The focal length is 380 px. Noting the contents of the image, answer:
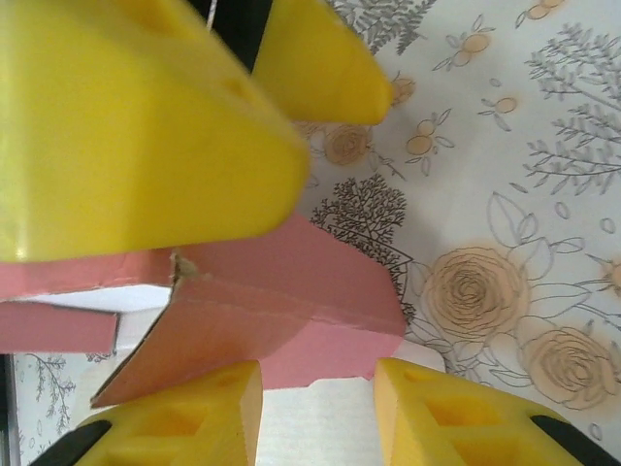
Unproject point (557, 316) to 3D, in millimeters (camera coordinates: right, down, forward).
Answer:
(90, 31, 139)

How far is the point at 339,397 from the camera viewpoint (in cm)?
17.0

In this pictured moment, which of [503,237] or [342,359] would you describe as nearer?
[342,359]

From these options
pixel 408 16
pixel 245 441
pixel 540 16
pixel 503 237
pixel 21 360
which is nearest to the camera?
pixel 245 441

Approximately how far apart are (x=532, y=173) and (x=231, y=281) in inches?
5.65

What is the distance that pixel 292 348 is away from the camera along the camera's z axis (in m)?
0.100

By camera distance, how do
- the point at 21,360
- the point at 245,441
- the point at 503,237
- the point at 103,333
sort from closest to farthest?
the point at 245,441, the point at 503,237, the point at 103,333, the point at 21,360

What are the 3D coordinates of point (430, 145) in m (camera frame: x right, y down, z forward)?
(0.058, -0.044, 0.188)

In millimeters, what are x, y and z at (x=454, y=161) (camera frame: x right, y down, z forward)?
(67, -34, 179)

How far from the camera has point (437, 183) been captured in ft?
0.589

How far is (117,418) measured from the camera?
0.209 feet

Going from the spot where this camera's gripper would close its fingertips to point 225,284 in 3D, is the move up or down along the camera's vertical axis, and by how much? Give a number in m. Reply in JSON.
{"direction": "up", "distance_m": 0.026}

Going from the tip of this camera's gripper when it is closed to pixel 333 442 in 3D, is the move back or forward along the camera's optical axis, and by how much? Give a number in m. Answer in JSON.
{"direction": "forward", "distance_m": 0.071}

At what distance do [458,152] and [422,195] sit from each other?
0.086 ft

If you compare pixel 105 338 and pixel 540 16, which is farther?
pixel 105 338

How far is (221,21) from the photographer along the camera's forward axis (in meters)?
0.149

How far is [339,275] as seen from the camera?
11.9cm

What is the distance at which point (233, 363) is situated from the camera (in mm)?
87

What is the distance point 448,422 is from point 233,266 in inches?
2.02

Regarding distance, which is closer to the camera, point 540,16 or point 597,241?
point 597,241

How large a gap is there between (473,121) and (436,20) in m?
0.074

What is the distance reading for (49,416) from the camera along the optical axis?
0.891 feet

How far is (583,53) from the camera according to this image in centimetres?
16.5

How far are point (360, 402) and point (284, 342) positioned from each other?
88 mm

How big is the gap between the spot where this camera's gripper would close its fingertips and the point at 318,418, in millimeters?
92

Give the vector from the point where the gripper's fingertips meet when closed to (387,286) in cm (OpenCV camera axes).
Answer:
(3.0, -1.3, 6.7)

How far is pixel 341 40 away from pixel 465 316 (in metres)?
0.118
